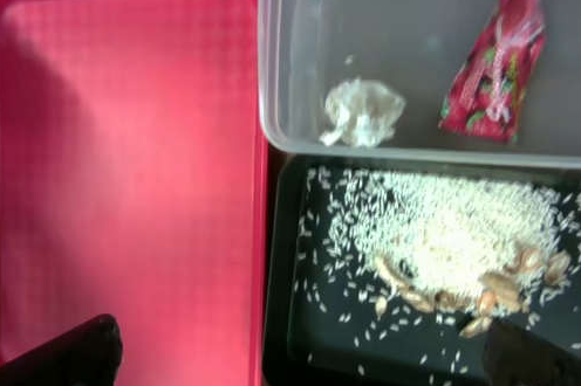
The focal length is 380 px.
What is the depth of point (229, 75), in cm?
31.9
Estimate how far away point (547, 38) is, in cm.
26.5
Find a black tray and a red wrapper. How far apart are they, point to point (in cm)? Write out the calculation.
Black tray: pixel (284, 338), depth ≈ 31.3 cm
Red wrapper: pixel (493, 61), depth ≈ 26.3 cm
Gap in the image plane ≈ 25.9 cm
Depth gap = 31.3 − 26.3 = 5.0 cm
Straight-line distance = √(gap in the image plane² + depth gap²) = √(25.9² + 5.0²) = 26.4 cm
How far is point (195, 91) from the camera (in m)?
0.326
